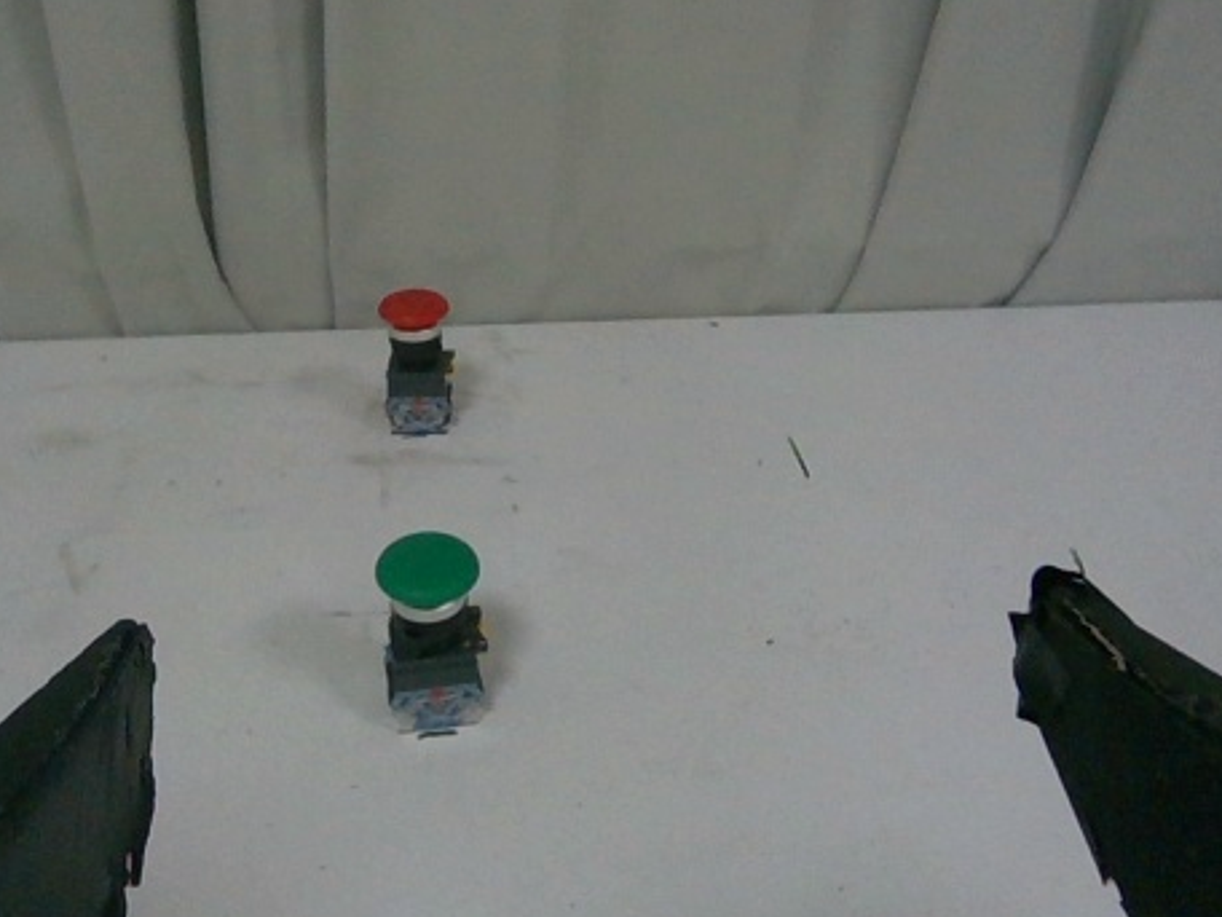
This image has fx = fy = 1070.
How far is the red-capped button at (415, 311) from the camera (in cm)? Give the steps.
Physical size ≈ 3.7 cm
Edge pixels: (379, 311), (448, 311)
Size in pixels = 448 - 379 = 69 px
Distance = focal length * physical size / size in pixels = 1070 * 3.7 / 69 = 57.4 cm
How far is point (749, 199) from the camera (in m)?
0.66
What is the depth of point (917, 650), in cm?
45.3
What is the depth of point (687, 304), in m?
0.70
